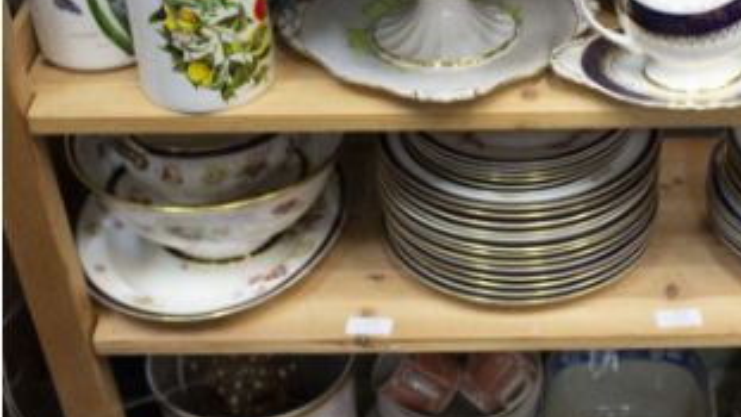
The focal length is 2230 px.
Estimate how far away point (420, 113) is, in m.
1.726
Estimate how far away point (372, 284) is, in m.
1.919
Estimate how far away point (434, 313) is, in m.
1.888
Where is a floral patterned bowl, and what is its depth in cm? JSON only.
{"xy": [208, 220], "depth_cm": 184.0}
